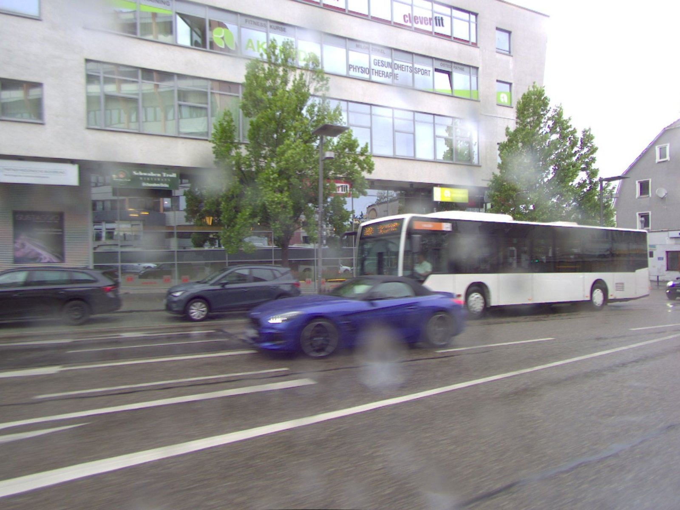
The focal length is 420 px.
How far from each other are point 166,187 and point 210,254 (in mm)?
4245

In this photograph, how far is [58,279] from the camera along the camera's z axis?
10278 millimetres

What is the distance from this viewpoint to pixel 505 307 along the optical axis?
46.8ft

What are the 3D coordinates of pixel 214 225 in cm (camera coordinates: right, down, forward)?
(-685, -153, 2238)

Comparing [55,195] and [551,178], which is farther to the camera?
[551,178]

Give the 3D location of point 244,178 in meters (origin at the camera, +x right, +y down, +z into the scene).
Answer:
(-4.39, -3.38, 18.99)

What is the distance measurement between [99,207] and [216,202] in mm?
10051

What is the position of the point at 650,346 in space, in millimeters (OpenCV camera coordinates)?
(5565, 1575, 7859)

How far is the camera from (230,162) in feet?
55.9

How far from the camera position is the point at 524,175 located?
27.1m

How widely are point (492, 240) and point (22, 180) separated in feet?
66.2

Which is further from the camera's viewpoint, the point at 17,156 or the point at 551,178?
the point at 551,178

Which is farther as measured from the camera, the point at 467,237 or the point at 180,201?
the point at 180,201

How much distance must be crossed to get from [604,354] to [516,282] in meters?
6.21

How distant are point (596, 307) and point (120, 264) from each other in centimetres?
2047

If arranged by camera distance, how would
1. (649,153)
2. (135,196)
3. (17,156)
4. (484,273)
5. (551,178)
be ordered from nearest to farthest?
(484,273)
(17,156)
(135,196)
(551,178)
(649,153)

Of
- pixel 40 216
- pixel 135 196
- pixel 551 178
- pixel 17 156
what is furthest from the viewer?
pixel 551 178

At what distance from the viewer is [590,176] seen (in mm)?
26141

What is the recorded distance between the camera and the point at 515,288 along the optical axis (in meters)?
13.2

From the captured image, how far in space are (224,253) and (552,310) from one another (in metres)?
15.9

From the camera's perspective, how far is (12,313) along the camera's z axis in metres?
9.75

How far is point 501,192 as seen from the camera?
25.7 metres

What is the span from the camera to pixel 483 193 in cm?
2982
